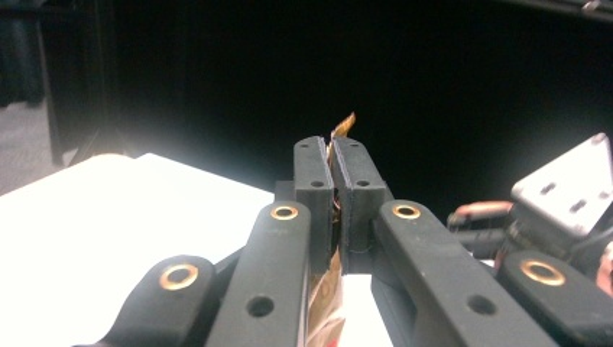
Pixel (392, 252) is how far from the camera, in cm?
about 6.8cm
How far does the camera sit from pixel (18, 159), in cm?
about 149.6cm
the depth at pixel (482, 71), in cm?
about 82.3cm
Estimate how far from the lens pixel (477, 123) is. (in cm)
about 86.7cm
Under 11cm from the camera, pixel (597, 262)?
no
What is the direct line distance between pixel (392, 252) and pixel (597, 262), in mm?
about 273mm
